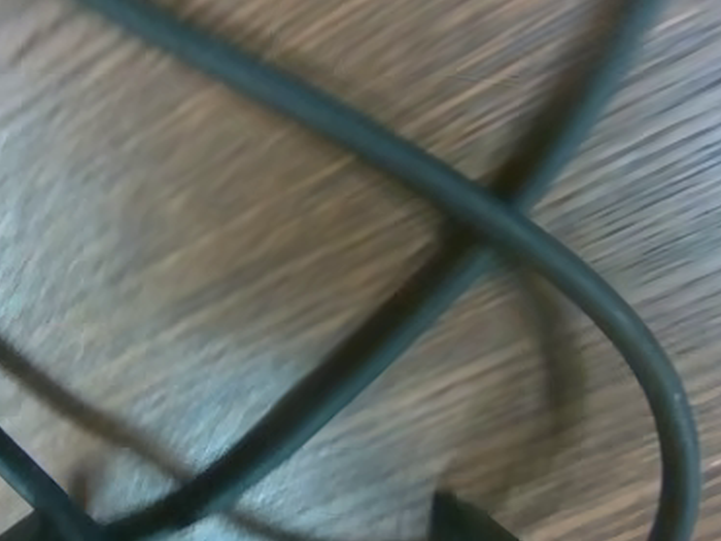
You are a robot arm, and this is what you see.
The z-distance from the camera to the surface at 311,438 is 3.6 inches.
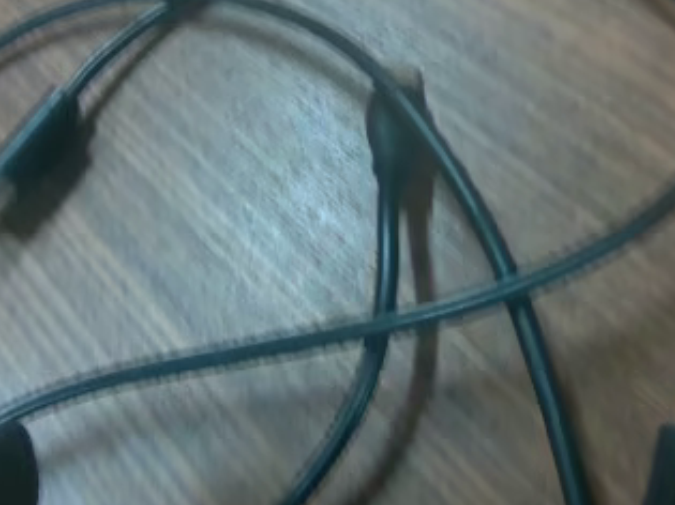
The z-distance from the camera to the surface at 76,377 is 5.1 inches.
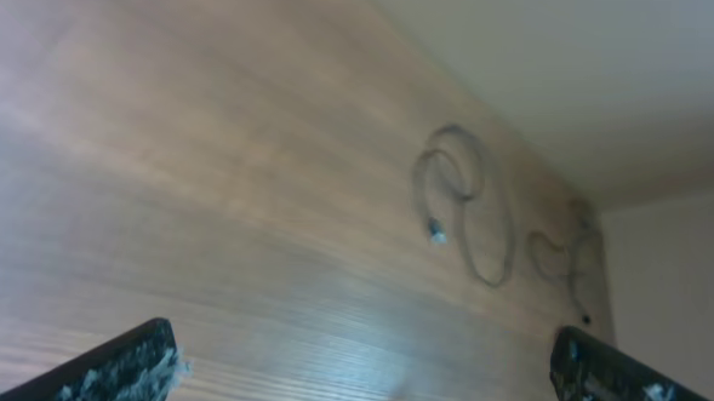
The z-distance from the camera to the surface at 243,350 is 13.2 inches.
